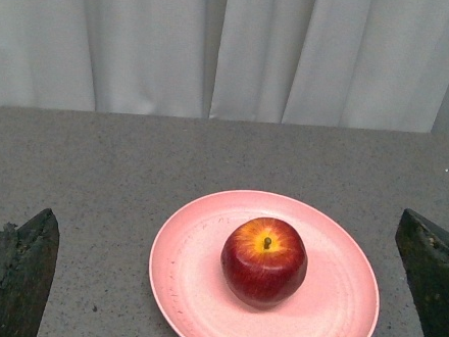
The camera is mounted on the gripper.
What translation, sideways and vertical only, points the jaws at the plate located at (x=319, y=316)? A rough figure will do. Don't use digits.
twelve centimetres right, twenty-seven centimetres down
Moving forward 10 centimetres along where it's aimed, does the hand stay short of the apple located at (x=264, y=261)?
yes
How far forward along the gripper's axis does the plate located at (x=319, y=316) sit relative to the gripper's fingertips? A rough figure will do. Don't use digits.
eighteen centimetres
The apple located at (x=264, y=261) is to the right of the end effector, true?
yes
